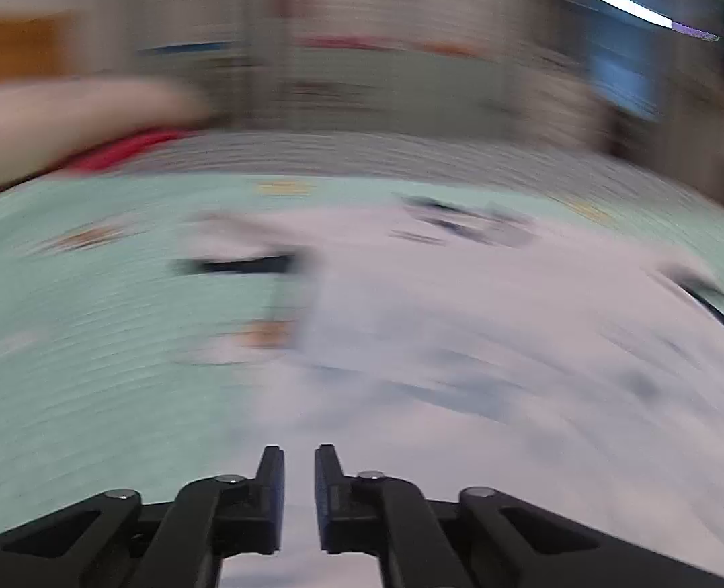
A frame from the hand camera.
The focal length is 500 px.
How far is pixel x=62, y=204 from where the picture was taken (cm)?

72.1 centimeters or so.

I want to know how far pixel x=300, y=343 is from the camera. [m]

Looks like 0.375 meters.

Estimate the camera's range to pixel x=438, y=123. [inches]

It's 96.5 inches away.

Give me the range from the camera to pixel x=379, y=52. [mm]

Estimated at 2298 millimeters.

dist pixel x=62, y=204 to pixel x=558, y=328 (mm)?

approx 755 millimeters

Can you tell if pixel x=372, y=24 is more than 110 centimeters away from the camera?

Yes.

